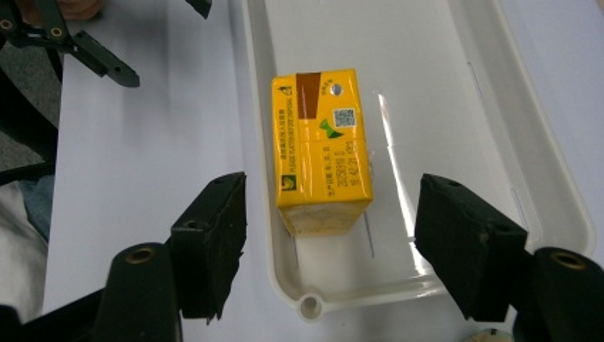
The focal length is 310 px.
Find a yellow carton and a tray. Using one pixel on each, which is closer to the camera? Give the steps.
Yellow carton: pixel (322, 148), depth ≈ 13.5 cm
Tray: pixel (542, 150), depth ≈ 22.3 cm
Compare the depths: 13.5 < 22.3
Answer: yellow carton
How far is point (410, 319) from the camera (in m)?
0.212
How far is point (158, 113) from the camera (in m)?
0.264
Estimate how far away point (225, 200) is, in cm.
8.2
